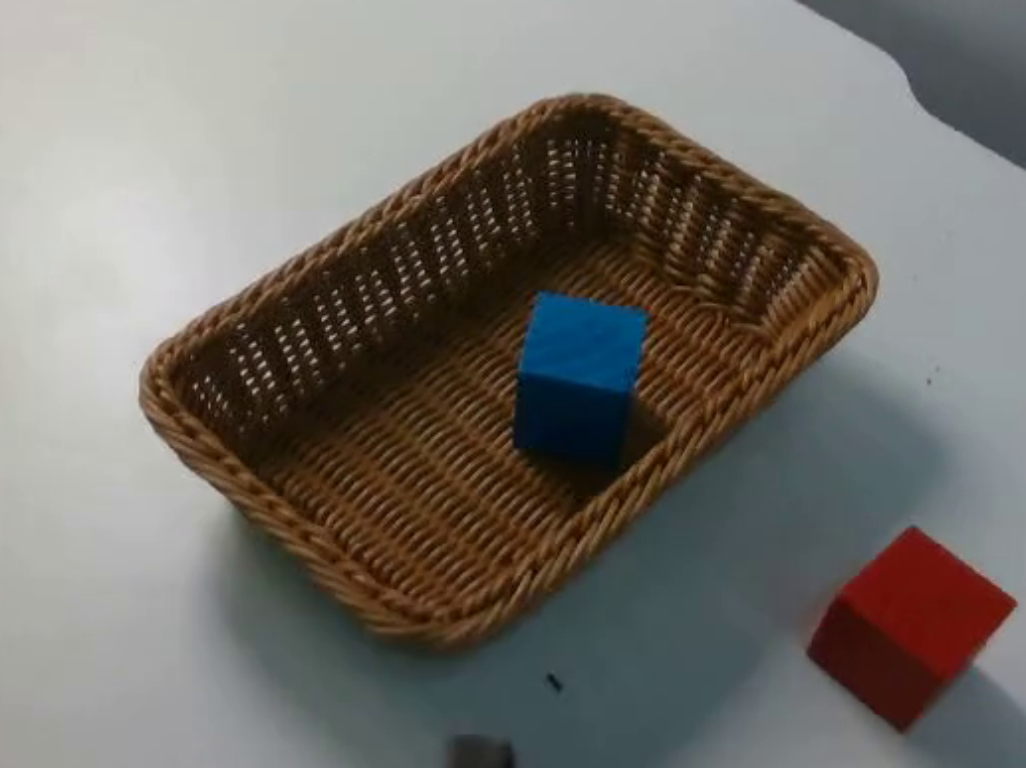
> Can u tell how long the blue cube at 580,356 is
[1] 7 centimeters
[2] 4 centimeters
[1] 7 centimeters
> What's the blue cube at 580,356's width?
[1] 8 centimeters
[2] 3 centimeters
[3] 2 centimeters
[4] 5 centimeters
[4] 5 centimeters
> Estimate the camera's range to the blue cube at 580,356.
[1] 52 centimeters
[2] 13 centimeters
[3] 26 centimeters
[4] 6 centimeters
[1] 52 centimeters
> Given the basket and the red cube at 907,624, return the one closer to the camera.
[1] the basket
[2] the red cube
[2] the red cube
